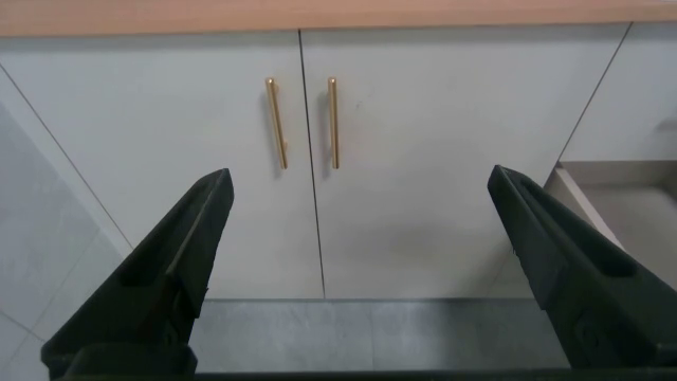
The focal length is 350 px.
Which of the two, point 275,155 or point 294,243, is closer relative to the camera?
point 275,155

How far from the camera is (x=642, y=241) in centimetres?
63.5

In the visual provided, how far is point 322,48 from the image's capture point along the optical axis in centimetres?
41.0

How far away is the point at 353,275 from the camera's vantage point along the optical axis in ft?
2.63

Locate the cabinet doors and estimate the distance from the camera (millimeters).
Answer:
(307,158), 545 millimeters

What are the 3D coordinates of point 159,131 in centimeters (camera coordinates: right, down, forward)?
(-26.6, -9.0, 51.2)

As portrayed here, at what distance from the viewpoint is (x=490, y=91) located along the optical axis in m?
0.45

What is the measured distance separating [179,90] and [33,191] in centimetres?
30.6

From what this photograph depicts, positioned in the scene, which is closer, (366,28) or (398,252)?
(366,28)

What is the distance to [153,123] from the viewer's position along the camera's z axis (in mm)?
501

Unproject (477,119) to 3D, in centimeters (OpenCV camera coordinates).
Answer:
(19.6, -10.2, 48.0)

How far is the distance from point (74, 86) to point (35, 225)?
0.25 m

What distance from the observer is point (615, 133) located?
485mm

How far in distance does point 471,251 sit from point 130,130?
0.65 m

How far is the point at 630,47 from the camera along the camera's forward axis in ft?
1.30

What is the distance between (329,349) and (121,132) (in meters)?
0.64

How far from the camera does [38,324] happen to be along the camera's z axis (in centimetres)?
53.3

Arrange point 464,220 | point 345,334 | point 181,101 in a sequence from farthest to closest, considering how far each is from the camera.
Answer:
point 345,334 → point 464,220 → point 181,101
